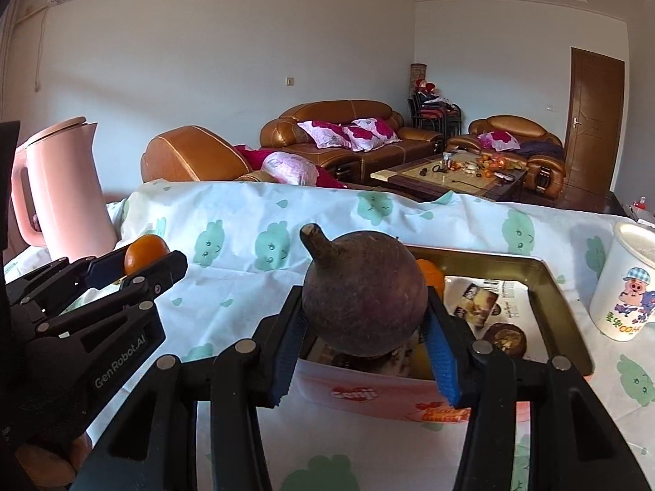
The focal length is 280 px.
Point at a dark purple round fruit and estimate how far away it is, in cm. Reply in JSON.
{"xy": [364, 288], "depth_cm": 9.1}
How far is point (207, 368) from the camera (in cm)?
6.5
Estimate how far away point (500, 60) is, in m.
3.34
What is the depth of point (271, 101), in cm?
253.5
